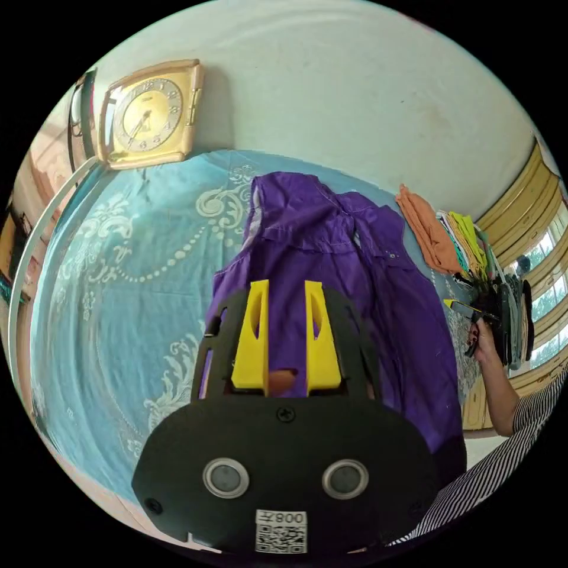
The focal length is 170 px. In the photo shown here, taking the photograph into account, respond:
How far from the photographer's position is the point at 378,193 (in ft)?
2.118

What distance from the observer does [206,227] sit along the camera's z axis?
0.321 metres

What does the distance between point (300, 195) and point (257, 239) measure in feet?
0.728

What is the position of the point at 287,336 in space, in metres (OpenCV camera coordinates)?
(0.002, 0.080, 0.269)

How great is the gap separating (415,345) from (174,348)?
1.692 feet

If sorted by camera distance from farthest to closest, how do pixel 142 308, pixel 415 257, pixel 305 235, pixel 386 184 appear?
pixel 386 184, pixel 415 257, pixel 305 235, pixel 142 308

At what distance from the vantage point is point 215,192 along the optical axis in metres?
0.369

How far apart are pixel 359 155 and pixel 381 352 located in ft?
2.560

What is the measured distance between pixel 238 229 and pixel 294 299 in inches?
7.70

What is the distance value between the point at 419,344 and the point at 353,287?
9.93 inches

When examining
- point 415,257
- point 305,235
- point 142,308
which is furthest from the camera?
point 415,257

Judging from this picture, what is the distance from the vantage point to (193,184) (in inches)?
14.24

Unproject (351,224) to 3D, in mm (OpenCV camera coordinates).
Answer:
(174, -173, 408)

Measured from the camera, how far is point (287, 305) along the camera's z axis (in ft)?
0.957

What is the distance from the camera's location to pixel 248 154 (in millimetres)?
491

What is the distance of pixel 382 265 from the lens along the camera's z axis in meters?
0.387

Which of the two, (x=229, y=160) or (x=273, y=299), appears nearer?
(x=273, y=299)

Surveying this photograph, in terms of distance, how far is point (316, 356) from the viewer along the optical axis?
0.072 metres

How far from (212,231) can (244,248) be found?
102 mm

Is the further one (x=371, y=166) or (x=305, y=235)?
(x=371, y=166)

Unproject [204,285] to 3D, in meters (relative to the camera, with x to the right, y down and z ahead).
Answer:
(-0.145, -0.006, 0.272)

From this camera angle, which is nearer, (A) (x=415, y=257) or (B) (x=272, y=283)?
(B) (x=272, y=283)

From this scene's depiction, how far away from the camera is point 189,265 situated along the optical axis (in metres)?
0.277
